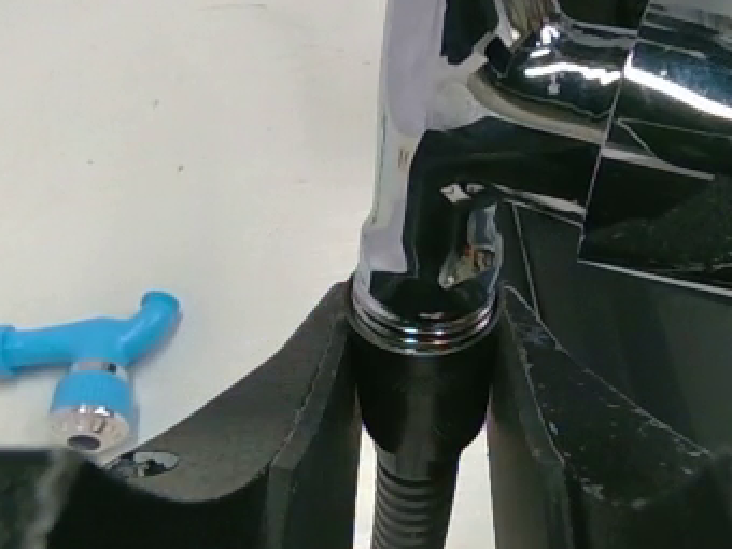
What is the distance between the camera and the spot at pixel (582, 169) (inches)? 3.4 in
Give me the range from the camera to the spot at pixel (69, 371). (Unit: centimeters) 43.4 cm
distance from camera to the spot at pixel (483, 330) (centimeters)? 11.7 cm
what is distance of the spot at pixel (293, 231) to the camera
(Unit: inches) 19.7 in
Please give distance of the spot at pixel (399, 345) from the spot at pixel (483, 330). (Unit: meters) 0.012 m
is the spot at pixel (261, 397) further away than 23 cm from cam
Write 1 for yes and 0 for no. 0
